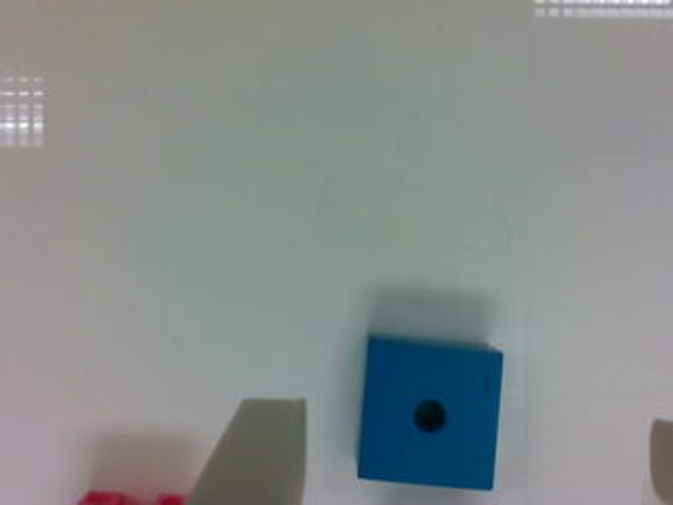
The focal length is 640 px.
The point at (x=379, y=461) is 2.9 cm above the work surface.
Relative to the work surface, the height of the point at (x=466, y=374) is 2.8 cm.
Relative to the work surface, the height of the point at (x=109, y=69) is 0.0 cm.
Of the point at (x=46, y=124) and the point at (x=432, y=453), the point at (x=46, y=124) is lower.
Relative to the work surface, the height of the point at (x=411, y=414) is 2.8 cm.
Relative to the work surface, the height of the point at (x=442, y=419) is 2.4 cm.
